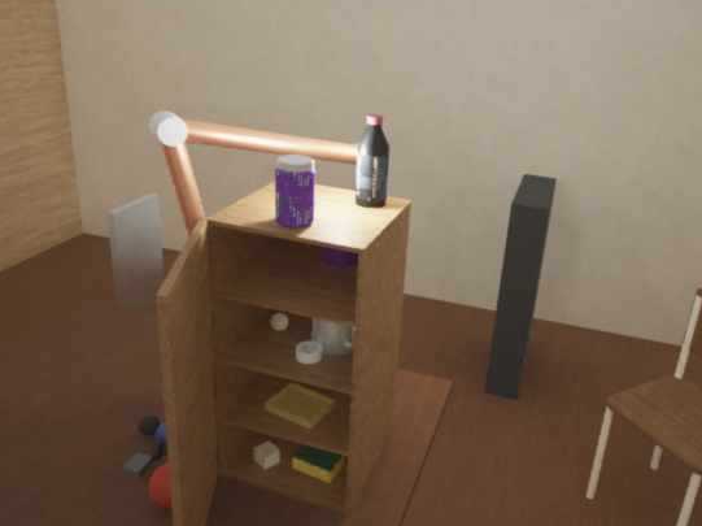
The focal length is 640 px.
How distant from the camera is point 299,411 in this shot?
128.6 centimetres

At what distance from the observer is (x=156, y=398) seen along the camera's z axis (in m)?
1.556

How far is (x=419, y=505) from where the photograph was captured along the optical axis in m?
2.455

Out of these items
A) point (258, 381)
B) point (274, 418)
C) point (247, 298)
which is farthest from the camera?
point (258, 381)

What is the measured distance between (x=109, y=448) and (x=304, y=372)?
506 millimetres

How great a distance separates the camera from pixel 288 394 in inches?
52.58

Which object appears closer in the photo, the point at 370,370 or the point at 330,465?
the point at 370,370

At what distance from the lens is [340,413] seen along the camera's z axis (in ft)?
4.220

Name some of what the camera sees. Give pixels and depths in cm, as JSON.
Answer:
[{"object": "block", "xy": [266, 455], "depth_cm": 132.9}, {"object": "sponge", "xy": [317, 463], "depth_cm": 130.5}]

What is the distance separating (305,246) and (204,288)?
309 mm

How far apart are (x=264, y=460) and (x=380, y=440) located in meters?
0.245

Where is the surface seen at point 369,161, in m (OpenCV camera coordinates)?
(0.033, -0.185, 1.156)

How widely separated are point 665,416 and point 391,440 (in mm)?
1331

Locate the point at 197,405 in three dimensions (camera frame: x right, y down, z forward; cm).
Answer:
(-25.0, 23.4, 108.9)

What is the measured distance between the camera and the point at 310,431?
4.052 ft

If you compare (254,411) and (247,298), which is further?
(254,411)

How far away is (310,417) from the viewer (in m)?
1.269

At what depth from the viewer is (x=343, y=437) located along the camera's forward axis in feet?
4.013
